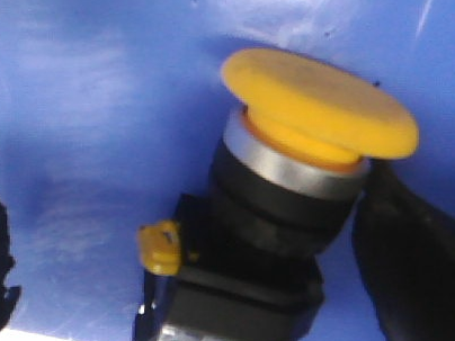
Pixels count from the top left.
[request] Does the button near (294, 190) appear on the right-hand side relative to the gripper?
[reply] yes
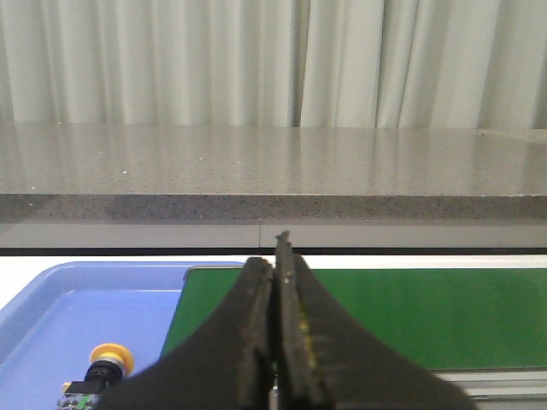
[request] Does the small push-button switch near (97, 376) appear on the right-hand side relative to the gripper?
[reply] no
